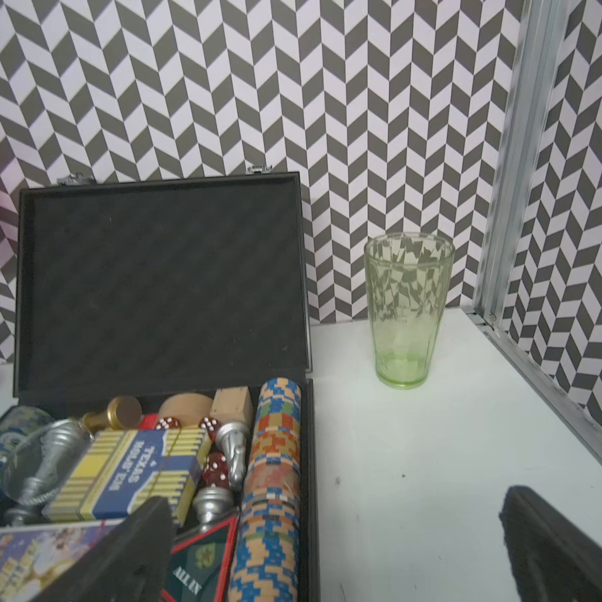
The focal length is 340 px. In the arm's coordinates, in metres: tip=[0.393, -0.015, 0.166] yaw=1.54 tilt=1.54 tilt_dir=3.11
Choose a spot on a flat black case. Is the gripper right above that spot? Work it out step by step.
Flat black case: at (159, 281)
Going straight down, the gripper lands: below the picture
Gap right in the picture ≈ -0.155 m
Gap up in the picture ≈ 0.261 m
Picture right, in the arm's axes = (cos(yaw), sin(yaw)) = (cos(1.54), sin(1.54)) = (0.031, 1.000)
Picture up, in the arm's axes = (-sin(yaw), cos(yaw)) = (-1.000, 0.031)
Move = gap right × picture right + gap up × picture up = -0.155 × (0.031, 1.000) + 0.261 × (-1.000, 0.031) = (-0.266, -0.147) m
Goal = tip + move = (0.393, -0.015) + (-0.266, -0.147) = (0.127, -0.162) m
Distance to move = √((-0.266)² + (-0.147)²) = 0.304 m
Lined up (within 0.02 m)? 0.304 ≥ 0.02, so no
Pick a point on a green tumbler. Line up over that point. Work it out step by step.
Green tumbler: at (407, 312)
Going straight down, the gripper lands: below the picture
Gap right in the picture ≈ 0.091 m
Gap up in the picture ≈ 0.217 m
Picture right, in the arm's axes = (cos(yaw), sin(yaw)) = (cos(1.54), sin(1.54)) = (0.031, 1.000)
Picture up, in the arm's axes = (-sin(yaw), cos(yaw)) = (-1.000, 0.031)
Move = gap right × picture right + gap up × picture up = 0.091 × (0.031, 1.000) + 0.217 × (-1.000, 0.031) = (-0.214, 0.098) m
Goal = tip + move = (0.393, -0.015) + (-0.214, 0.098) = (0.179, 0.083) m
Distance to move = √((-0.214)² + 0.098²) = 0.235 m
Lined up already (within 0.02 m)? 0.235 ≥ 0.02, so no
